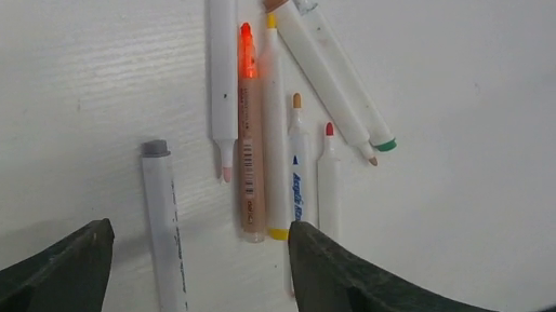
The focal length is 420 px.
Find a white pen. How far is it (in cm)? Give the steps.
Position in the image: (156, 161)
Edges: (153, 256), (181, 253)
Size in pixels = sqrt((181 - 153)**2 + (256 - 253)**2) = 28 px
Actual size ~ 1.3 cm
Depth = focal length * actual size / size in pixels = 420 * 1.3 / 28 = 19.5 cm
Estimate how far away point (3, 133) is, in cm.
16.6
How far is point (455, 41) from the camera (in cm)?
26.3
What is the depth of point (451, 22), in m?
0.26
